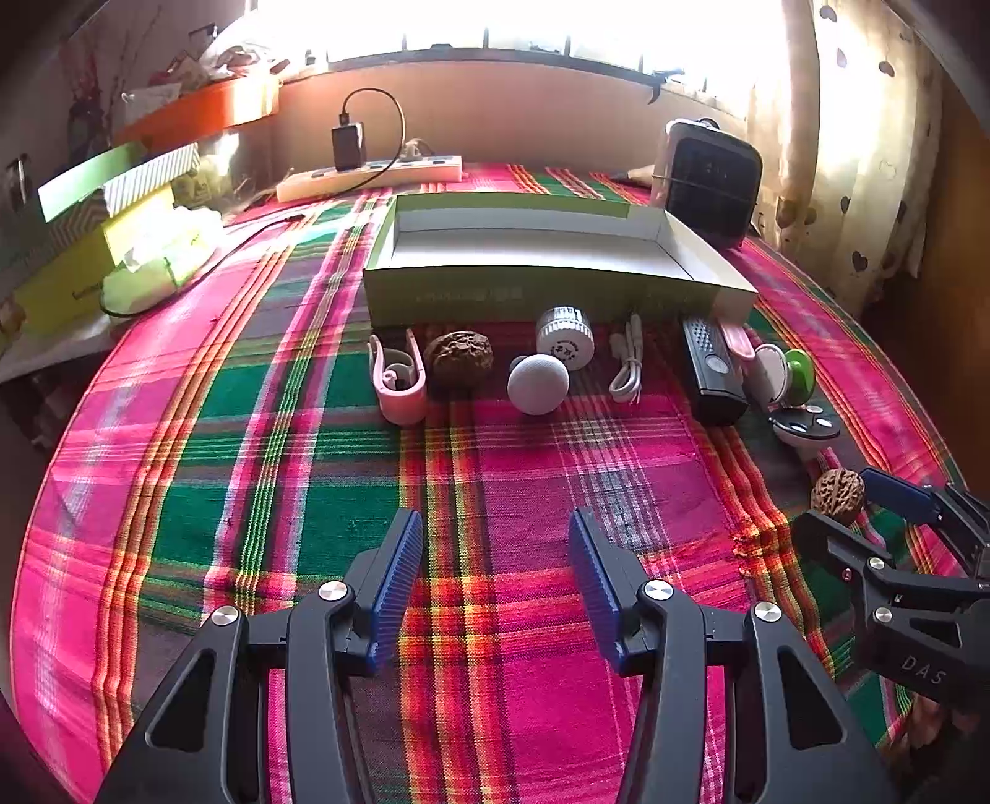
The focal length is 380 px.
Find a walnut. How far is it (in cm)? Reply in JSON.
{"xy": [455, 359], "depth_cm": 15.5}
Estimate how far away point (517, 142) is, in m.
0.533
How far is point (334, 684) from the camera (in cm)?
4.9
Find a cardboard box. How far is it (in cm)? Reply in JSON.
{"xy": [641, 252], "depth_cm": 28.7}
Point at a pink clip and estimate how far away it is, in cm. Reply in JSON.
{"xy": [396, 372], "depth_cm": 15.6}
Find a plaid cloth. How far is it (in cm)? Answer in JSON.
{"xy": [228, 462], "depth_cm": 13.6}
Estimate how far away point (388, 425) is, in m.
0.155
